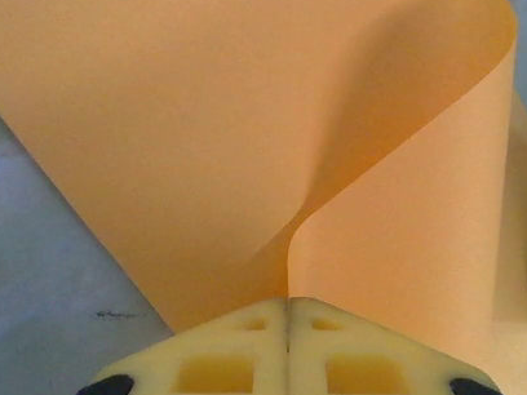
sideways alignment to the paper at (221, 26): Left 1.3 centimetres.
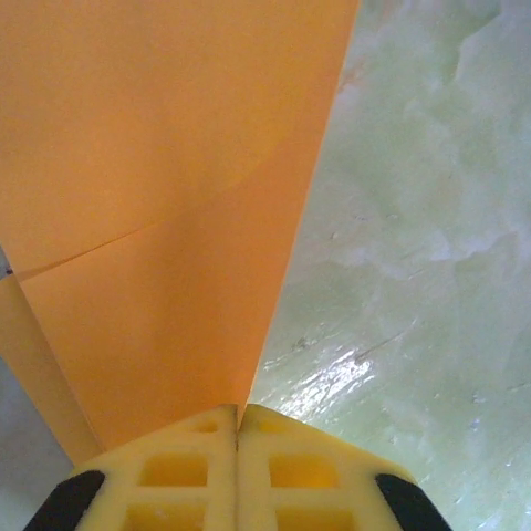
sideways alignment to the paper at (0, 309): Left 4.7 centimetres.
